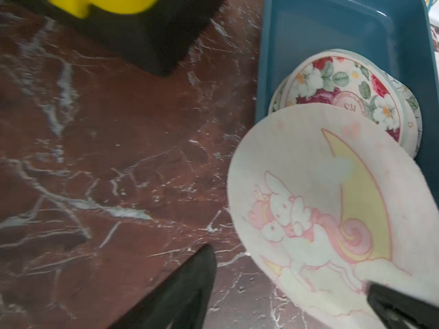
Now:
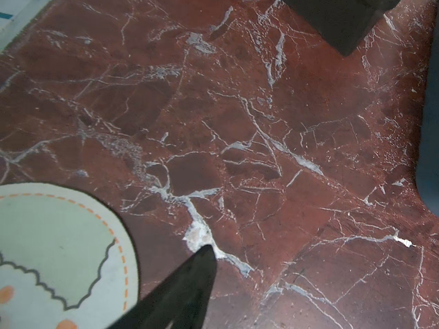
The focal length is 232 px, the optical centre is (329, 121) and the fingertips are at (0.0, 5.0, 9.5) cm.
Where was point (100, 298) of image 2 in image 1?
out of view
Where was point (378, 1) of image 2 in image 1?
[127, 34]
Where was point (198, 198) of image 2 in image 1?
out of view
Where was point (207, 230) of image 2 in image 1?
out of view
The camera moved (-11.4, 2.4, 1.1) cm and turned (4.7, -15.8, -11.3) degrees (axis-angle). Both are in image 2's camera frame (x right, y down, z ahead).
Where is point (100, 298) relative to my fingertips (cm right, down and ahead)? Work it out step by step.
Match in image 1: out of view, so can't triangulate
Depth: about 17.8 cm
Right of the camera: about -17.7 cm
Down from the camera: about 12.8 cm
Offset = (right, down, depth) - fingertips = (-17.7, 12.8, 17.8) - (0.0, 5.0, 9.5) = (-17.7, 7.8, 8.3) cm
If I closed now, would that point be between the fingertips? no
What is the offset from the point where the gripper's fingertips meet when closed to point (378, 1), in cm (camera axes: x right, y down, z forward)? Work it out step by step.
Match in image 1: (127, 34)
Lens distortion: small
Corrected for the turn = (127, 34) rotated by (-4.7, 15.8, 11.3) degrees = (237, 42)
Disparity in x = 237 - 378 = -141 px
Pixels from centre = 237 - 329 = -92 px
Depth = (focal length * move right - pixels from centre * move ahead) / disparity = (232 * (-11.4) - (-92) * 1.1) / (-141) = (-2644.8 - (-101.2)) / (-141) = -2543.6 / (-141) = 18.0 cm
Right of the camera: about 3.8 cm
Down from the camera: about -8.8 cm
Offset = (right, down, depth) - fingertips = (3.8, -8.8, 18.0) - (0.0, 5.0, 9.5) = (3.8, -13.8, 8.5) cm
If I closed now, would that point be between the fingertips? no
